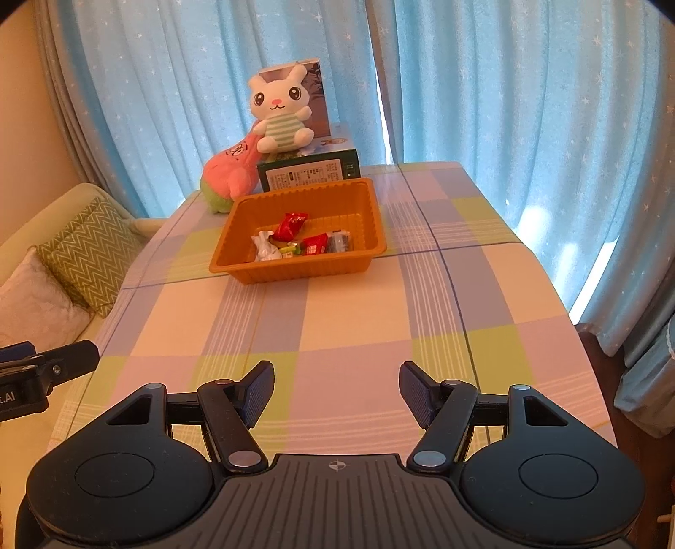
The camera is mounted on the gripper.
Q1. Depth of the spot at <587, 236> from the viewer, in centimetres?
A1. Estimated at 75.9 centimetres.

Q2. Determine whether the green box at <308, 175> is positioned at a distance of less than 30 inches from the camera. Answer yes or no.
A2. Yes

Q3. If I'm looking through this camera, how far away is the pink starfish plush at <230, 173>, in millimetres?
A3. About 656 millimetres from the camera.

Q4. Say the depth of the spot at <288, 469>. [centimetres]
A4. 5.4 centimetres.

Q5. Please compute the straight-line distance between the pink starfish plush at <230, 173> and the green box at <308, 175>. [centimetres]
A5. It's about 19.7 centimetres.

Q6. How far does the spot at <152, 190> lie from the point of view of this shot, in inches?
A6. Somewhere near 48.9 inches.

